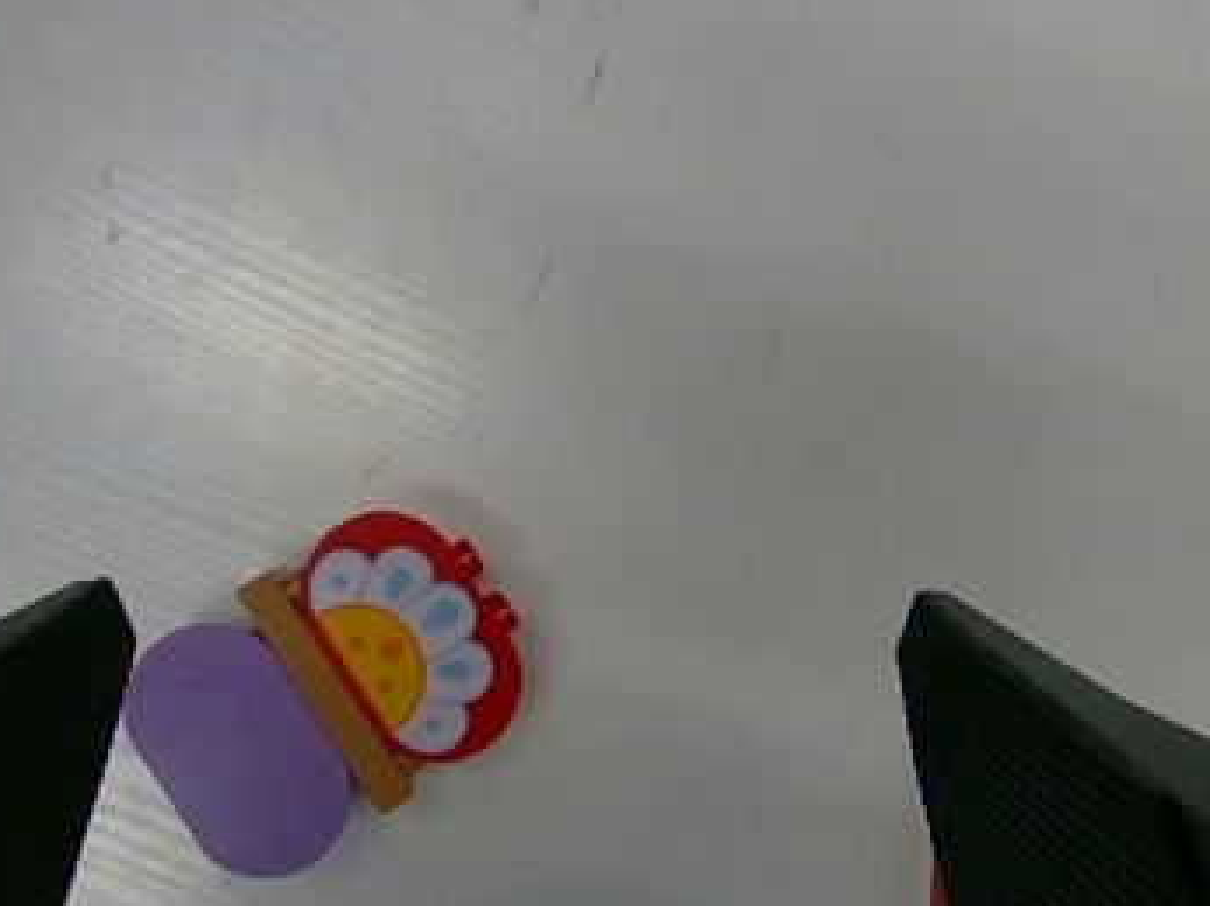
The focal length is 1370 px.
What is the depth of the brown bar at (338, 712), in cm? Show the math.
Actual size ≈ 6.2 cm
Edge pixels: (260, 579), (393, 805)
Size in the image = √((393 - 260)² + (805 - 579)²) = 262 px
Distance from the camera = focal length · actual size / size in the image = 1370 · 6.2 / 262 = 32.4 cm
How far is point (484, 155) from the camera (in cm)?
36.5
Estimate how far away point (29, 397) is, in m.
0.35
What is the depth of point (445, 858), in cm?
35.4
